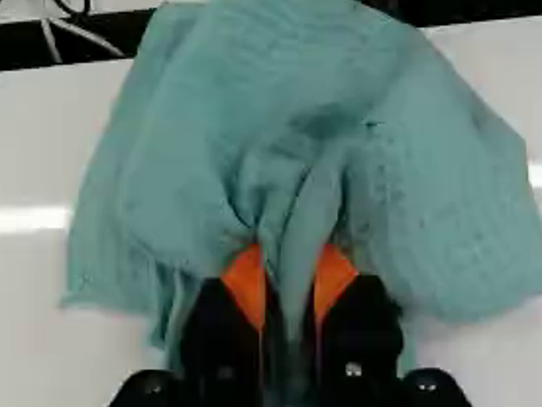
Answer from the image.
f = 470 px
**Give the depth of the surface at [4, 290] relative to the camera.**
The distance from the camera to the surface at [4, 290] comes out to 21.4 centimeters.

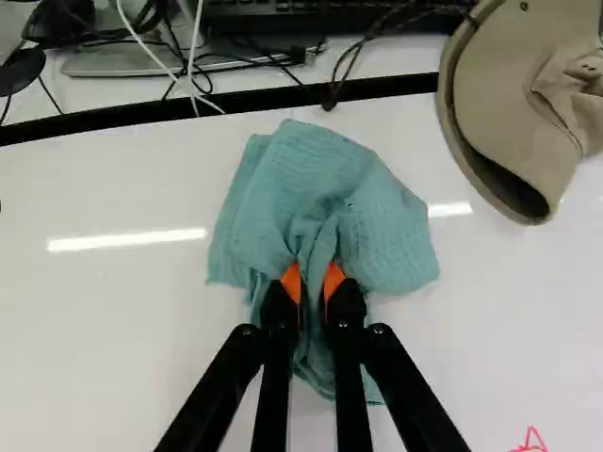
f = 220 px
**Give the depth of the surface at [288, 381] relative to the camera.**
The distance from the camera to the surface at [288, 381] comes out to 9.8 centimeters.

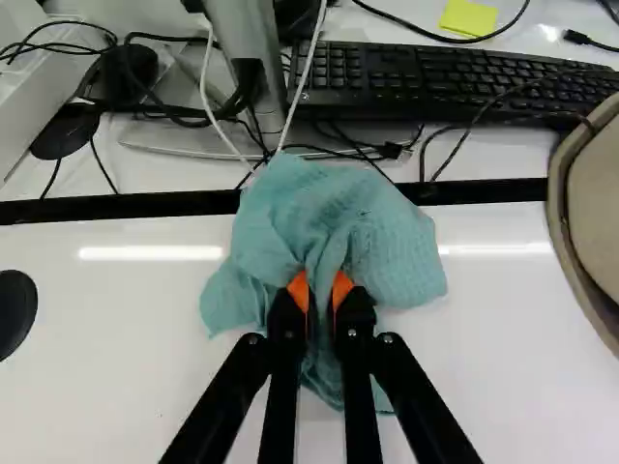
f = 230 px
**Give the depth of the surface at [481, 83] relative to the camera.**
The distance from the camera to the surface at [481, 83] comes out to 25.4 centimeters.

